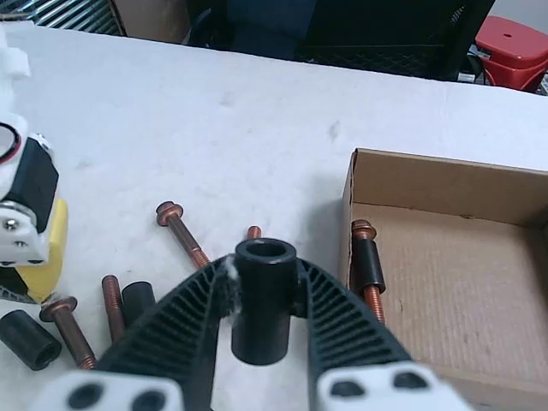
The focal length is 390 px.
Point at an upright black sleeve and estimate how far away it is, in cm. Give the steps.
Position in the image: (266, 283)
Edges: (252, 364), (269, 238)
Apparent size = sqrt((269 - 252)**2 + (364 - 238)**2) = 127 px
Real size ~ 4.1 cm
Depth = focal length * real size / apparent size = 390 * 4.1 / 127 = 12.6 cm
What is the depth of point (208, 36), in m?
0.725
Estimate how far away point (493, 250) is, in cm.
27.9
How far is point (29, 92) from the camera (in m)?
0.393
